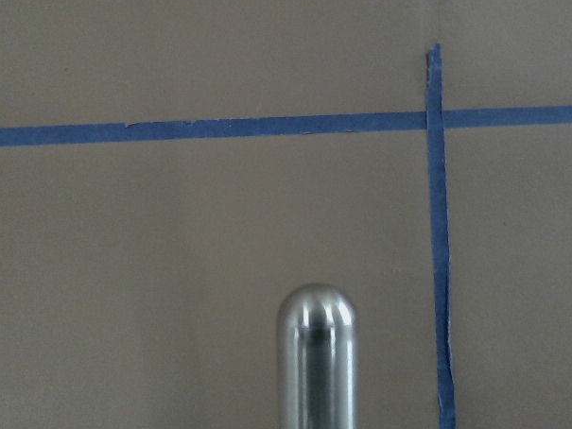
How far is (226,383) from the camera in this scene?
239 mm

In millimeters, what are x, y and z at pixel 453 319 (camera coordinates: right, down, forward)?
(94, 59, 246)

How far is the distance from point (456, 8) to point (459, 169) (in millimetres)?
89

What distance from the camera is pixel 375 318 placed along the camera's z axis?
24.3 cm

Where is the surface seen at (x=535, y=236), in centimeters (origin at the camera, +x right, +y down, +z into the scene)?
(14.1, 1.3, 24.8)

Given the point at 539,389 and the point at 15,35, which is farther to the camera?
the point at 539,389

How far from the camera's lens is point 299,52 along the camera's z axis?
239 millimetres

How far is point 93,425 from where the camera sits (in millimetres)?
236

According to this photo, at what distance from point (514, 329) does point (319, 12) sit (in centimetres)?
20.8

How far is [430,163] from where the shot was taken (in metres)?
0.244

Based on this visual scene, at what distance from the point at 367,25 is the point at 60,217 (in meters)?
0.194

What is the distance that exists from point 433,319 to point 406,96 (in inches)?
4.92

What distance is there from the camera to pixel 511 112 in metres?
0.246

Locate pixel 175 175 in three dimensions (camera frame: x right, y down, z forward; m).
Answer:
(-0.059, -0.021, 0.236)

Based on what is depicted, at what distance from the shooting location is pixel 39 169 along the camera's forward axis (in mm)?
232

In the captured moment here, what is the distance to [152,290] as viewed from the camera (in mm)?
236

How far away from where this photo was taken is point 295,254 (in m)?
0.240

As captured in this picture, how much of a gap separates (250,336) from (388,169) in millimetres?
119
